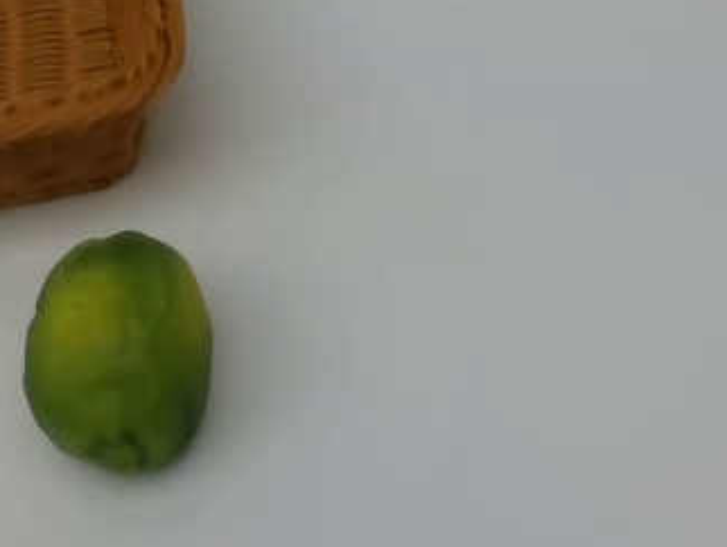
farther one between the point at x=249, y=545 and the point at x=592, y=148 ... the point at x=592, y=148
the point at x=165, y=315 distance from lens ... 17.0 in
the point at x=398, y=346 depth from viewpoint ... 18.8 in
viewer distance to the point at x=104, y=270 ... 17.1 in
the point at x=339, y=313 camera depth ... 19.3 in
